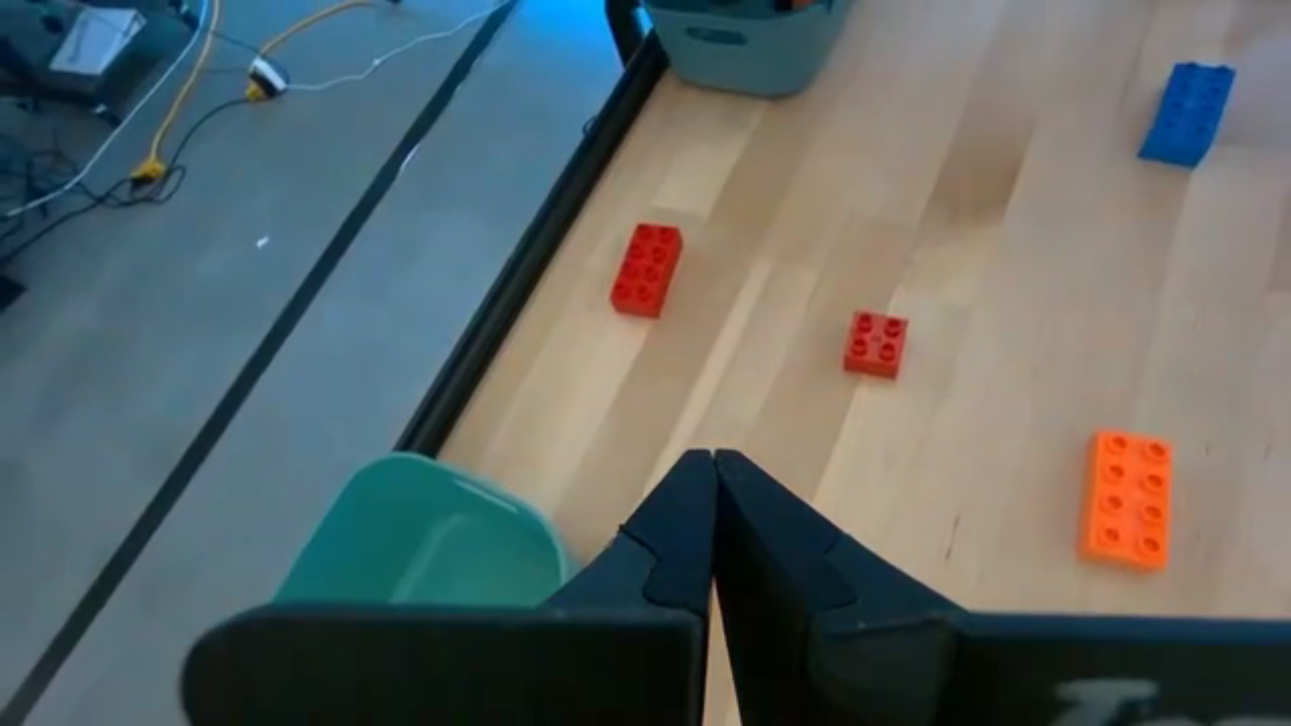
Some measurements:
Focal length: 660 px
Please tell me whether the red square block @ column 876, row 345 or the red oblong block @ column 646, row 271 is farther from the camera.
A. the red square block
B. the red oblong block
B.
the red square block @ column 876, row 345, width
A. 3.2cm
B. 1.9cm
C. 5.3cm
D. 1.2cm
A.
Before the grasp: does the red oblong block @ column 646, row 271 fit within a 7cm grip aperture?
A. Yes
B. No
A.
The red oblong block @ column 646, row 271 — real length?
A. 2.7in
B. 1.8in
A.
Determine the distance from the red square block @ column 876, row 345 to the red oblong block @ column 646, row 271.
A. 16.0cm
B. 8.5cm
A.
